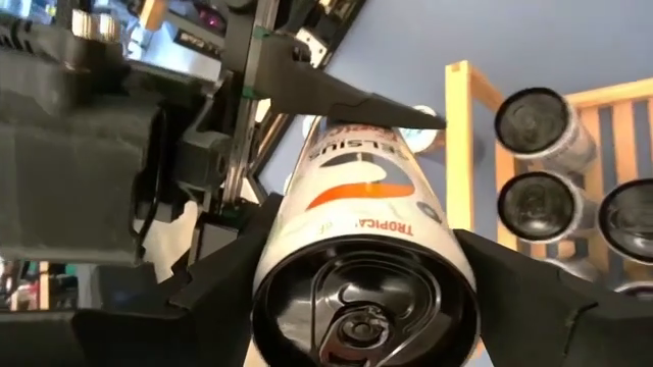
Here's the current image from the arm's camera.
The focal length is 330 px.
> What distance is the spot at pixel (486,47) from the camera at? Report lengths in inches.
17.4 in
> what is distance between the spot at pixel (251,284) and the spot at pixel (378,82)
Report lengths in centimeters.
53.5 cm
